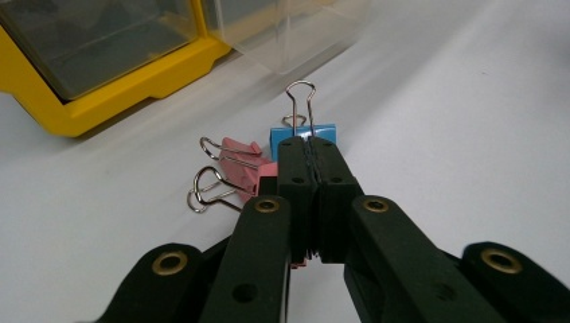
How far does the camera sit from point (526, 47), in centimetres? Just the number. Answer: 28
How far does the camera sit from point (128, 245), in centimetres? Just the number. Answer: 16
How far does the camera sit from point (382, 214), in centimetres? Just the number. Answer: 7
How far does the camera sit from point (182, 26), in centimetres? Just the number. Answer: 23
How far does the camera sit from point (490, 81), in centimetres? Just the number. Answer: 25
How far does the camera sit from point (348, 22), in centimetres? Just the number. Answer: 24
